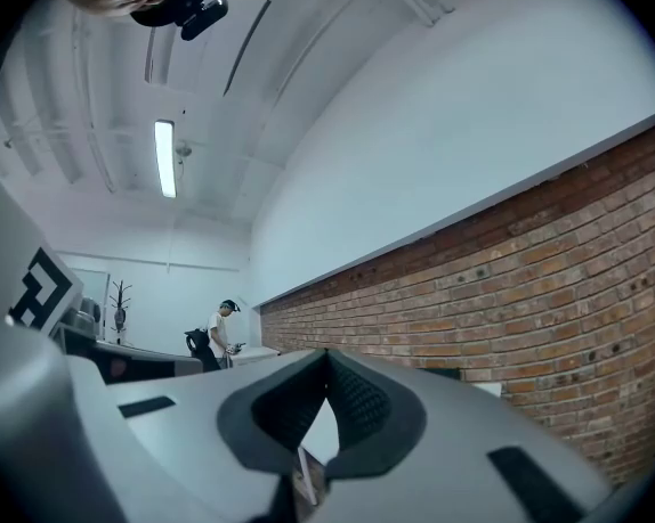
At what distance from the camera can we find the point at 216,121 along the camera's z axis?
146.1 cm

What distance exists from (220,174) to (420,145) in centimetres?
269.6

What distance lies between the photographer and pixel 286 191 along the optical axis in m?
1.989

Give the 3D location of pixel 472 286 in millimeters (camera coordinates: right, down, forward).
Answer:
(600, 100, 585)

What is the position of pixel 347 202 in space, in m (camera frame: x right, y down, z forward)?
(0.127, -0.378, 1.063)

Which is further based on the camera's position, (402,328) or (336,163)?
(336,163)

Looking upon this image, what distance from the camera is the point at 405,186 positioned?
2.409 feet

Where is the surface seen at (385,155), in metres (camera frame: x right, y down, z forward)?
(0.316, -0.585, 0.841)

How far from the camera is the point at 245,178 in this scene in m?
2.374

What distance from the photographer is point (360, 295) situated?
43.06 inches

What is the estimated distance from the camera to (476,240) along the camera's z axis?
588mm

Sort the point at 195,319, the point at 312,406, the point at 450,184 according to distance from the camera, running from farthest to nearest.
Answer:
the point at 195,319 > the point at 450,184 > the point at 312,406

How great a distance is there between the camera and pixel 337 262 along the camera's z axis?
1092 mm

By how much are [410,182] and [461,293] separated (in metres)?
0.541

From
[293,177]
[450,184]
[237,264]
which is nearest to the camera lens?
[450,184]

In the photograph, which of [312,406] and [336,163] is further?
[336,163]

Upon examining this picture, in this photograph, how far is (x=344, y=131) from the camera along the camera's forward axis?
1175 millimetres

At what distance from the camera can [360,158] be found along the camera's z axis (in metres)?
1.001

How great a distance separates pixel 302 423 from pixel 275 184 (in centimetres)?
282.3

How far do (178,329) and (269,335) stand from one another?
5.232ft

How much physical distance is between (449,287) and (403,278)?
0.240 m

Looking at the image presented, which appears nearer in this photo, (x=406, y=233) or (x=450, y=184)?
(x=450, y=184)

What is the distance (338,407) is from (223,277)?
3466 mm
